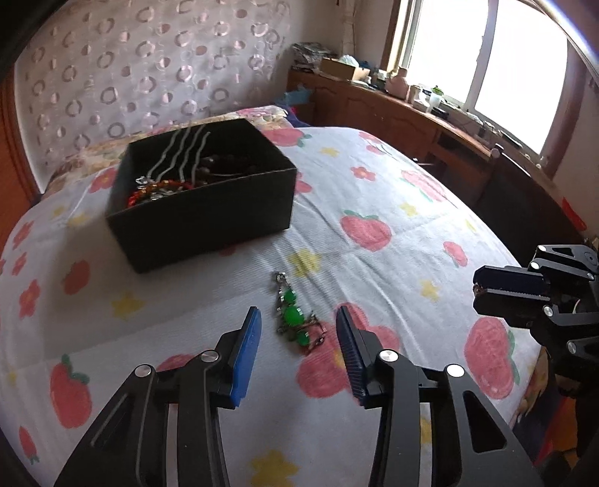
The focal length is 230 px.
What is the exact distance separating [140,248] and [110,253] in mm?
61

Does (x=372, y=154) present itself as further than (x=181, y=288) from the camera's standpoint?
Yes

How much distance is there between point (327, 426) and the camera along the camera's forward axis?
98 mm

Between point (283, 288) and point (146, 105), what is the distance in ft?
6.57

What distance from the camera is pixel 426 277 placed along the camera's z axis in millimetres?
175

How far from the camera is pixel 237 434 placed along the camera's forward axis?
0.292 ft

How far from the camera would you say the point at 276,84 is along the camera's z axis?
1.68 metres

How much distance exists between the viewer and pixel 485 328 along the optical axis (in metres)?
0.15

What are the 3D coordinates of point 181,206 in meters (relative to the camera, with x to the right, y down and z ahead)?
(-0.070, -0.028, 0.121)

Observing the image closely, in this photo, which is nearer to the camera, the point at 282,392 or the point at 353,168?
the point at 282,392

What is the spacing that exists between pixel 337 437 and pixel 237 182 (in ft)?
0.51

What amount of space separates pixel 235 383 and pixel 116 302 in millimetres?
120

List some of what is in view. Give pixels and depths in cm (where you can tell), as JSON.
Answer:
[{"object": "black box", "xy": [202, 210], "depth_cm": 13.1}, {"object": "bed", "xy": [393, 210], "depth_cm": 22.9}, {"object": "green bead chain", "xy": [296, 318]}]

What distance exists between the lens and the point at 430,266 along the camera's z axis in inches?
7.25

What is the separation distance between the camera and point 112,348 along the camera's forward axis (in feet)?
0.33

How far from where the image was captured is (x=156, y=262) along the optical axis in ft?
0.46

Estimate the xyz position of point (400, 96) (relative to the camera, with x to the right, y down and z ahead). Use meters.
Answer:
(0.702, -1.097, 1.208)

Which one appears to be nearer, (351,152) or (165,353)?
(165,353)
